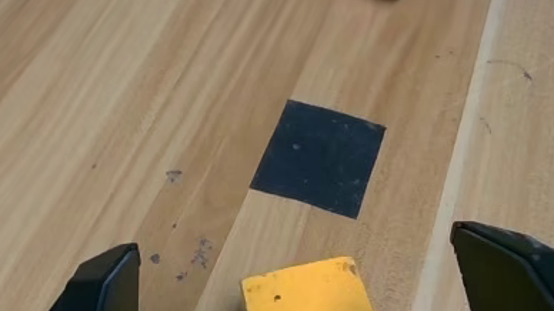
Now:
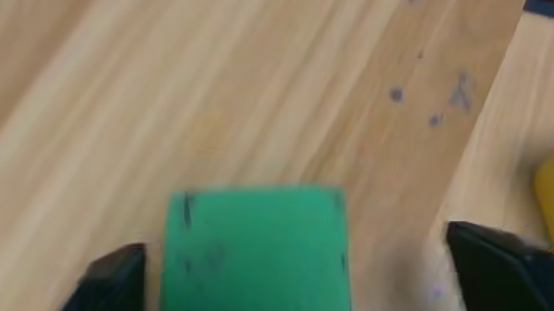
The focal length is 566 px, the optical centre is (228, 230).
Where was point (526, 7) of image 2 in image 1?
[251, 185]
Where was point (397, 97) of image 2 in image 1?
[156, 260]
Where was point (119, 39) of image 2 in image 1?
out of view
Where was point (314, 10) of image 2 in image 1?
[101, 192]
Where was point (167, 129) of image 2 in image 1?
out of view
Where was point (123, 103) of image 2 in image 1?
out of view
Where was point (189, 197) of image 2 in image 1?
out of view
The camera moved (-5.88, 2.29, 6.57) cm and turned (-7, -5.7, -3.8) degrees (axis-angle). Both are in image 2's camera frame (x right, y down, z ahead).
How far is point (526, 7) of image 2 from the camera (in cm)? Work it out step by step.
Same point in image 1: (251, 185)
Lens distortion: small
Corrected for the turn = (251, 185) rotated by (7, 5.7, 3.8) degrees = (314, 117)
Parallax in x = 314 - 526 = -212 px
Pixels from centre = 314 - 228 = 86 px
Depth = (focal length · move right - pixels from centre · move ahead) / parallax = (566 · (-5.88) - 86 · 6.57) / (-212) = (-3328.08 - 565.02) / (-212) = -3893.1 / (-212) = 18.4 cm
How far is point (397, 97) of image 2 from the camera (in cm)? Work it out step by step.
Same point in image 1: (156, 260)
Lens distortion: small
Corrected for the turn = (156, 260) rotated by (7, 5.7, 3.8) degrees = (213, 188)
Parallax in x = 213 - 397 = -184 px
Pixels from centre = 213 - 228 = -15 px
Depth = (focal length · move right - pixels from centre · move ahead) / parallax = (566 · (-5.88) - (-15) · 6.57) / (-184) = (-3328.08 - (-98.55)) / (-184) = -3229.53 / (-184) = 17.6 cm
